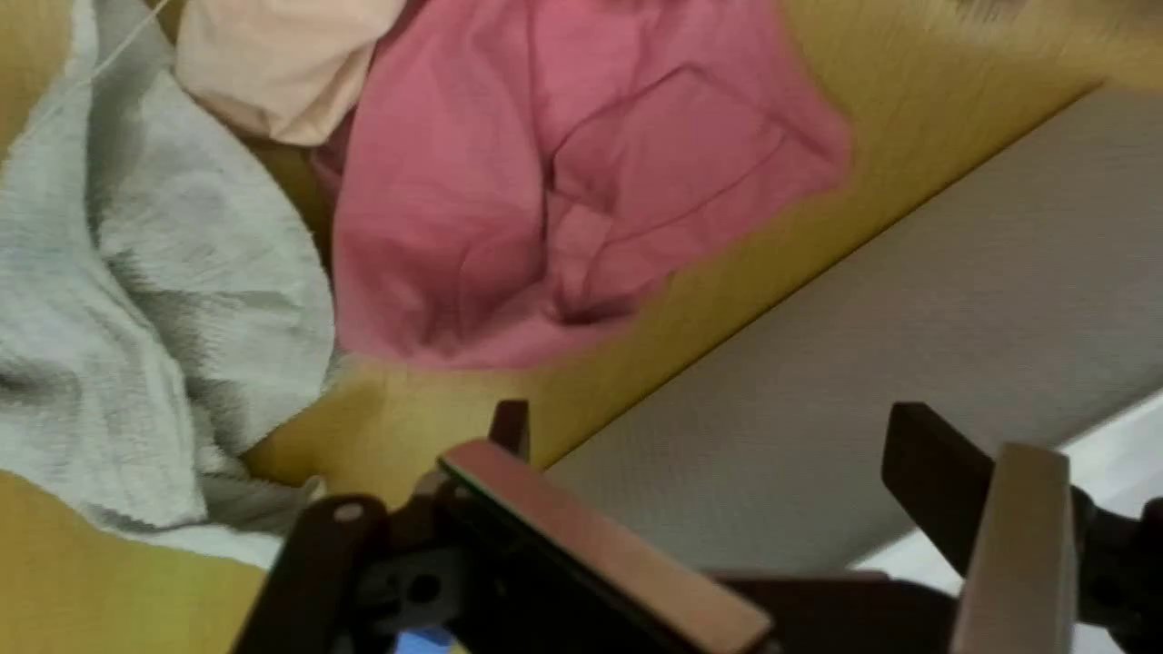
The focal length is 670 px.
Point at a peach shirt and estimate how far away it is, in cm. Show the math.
Location: (283, 64)
Endpoints: (175, 73), (365, 73)
Apparent span = 365 - 175 = 190 px
Real span: about 6.9 cm
Distance from the camera = focal length * real span / apparent span = 670 * 6.9 / 190 = 24.3 cm
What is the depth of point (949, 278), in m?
0.264
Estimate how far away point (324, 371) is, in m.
0.309
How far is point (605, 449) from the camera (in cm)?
33.7
